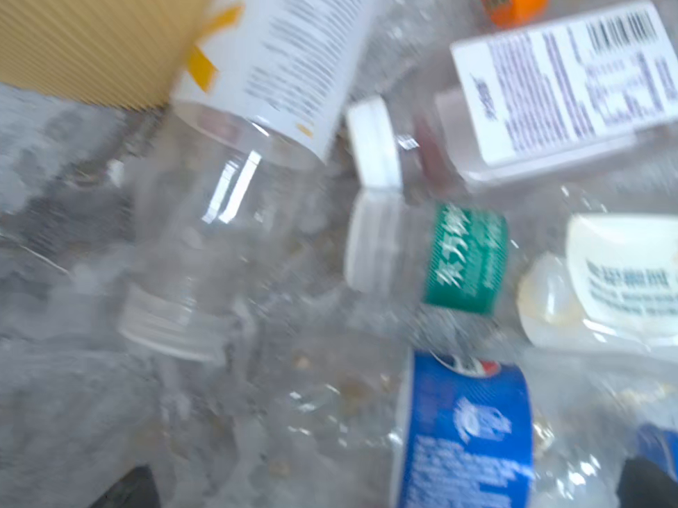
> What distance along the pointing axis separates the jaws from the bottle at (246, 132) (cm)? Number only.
10.6
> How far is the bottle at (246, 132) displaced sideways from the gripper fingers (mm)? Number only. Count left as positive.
54
